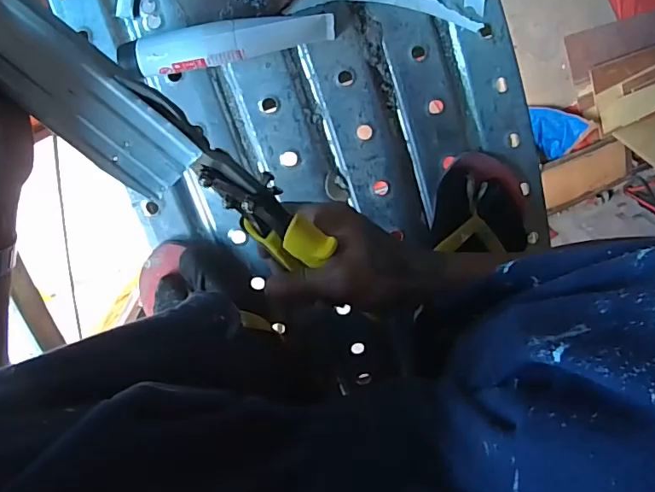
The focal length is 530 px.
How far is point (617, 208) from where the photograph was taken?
3.274 m

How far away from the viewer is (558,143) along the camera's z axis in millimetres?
3143

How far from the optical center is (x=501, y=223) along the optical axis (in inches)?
18.26

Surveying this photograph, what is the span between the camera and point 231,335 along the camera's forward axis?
37.3 cm

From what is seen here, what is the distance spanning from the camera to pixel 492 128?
1.507 feet

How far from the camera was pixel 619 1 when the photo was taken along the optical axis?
2.764 metres

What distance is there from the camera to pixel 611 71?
2.918 m

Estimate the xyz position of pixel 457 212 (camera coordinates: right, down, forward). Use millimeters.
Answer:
(116, -29, 458)

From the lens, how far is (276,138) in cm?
44.7

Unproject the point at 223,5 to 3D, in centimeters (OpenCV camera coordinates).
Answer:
(-8.4, -20.0, 39.8)

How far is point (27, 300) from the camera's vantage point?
1.712ft
